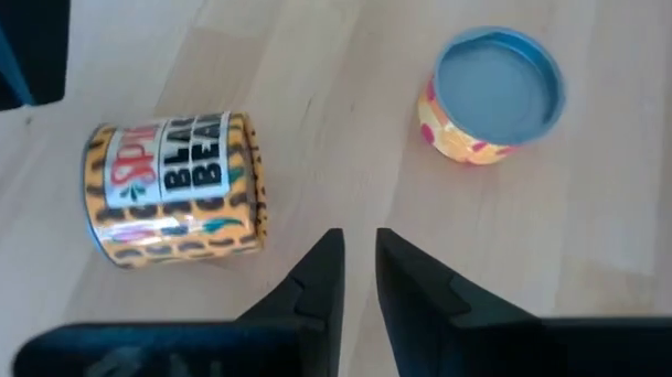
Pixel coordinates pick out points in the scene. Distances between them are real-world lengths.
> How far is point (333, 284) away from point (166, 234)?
8.9 centimetres
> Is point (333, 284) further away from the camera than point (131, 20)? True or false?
False
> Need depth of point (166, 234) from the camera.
13.2 centimetres
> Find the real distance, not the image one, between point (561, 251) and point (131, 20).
27.9 centimetres
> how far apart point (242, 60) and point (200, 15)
4.1 centimetres
